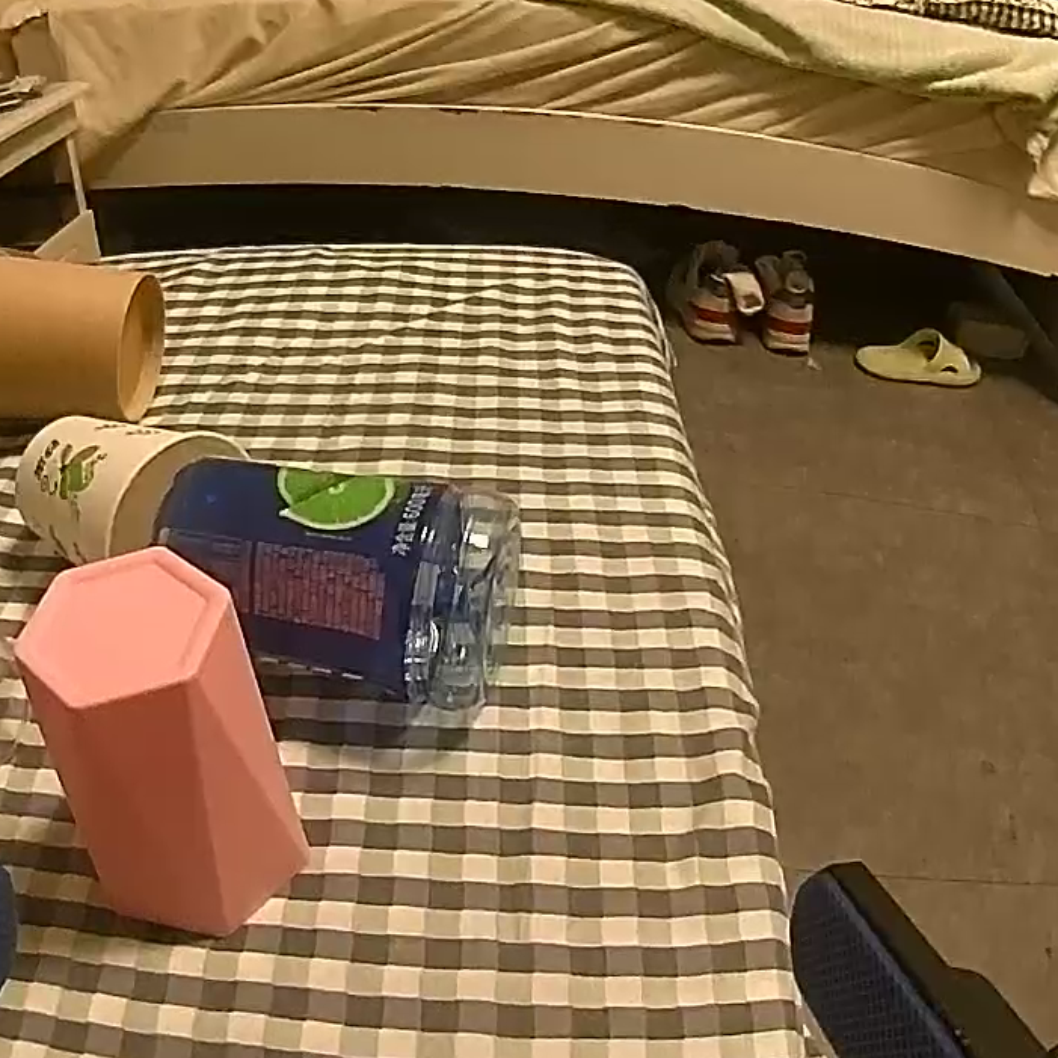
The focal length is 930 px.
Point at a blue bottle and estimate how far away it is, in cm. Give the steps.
Location: (388, 583)
Edge pixels: (157, 518), (508, 615)
Size in pixels = sqrt((508 - 157)^2 + (615 - 518)^2) = 364 px
Actual size ≈ 11.3 cm
Distance from the camera = focal length * actual size / size in pixels = 930 * 11.3 / 364 = 28.9 cm
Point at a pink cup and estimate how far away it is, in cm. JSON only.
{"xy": [136, 658], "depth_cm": 20.1}
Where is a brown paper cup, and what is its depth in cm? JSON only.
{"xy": [44, 338], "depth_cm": 38.6}
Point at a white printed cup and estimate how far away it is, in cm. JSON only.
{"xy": [94, 482], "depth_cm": 30.5}
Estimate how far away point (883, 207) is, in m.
1.234
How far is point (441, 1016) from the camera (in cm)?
23.0
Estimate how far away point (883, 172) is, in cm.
119.8
